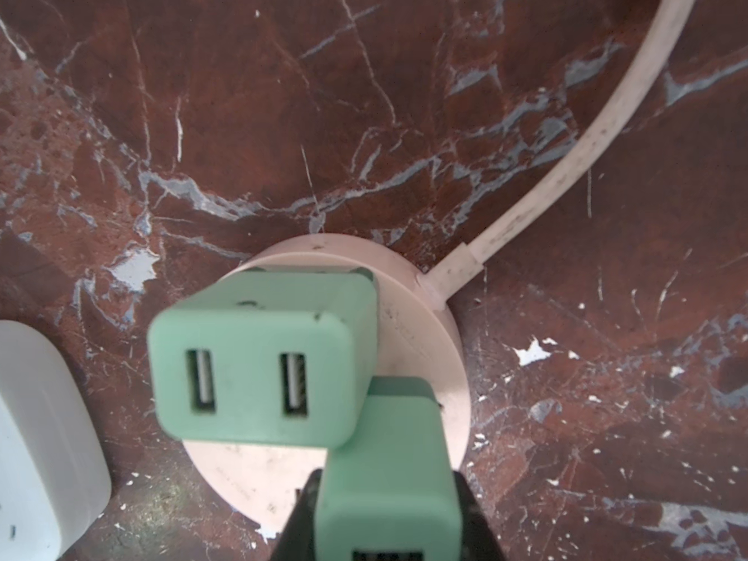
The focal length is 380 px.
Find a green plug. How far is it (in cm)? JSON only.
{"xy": [385, 456], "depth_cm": 7.5}
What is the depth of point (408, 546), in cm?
6.6
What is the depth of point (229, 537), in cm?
17.9
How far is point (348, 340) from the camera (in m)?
0.076
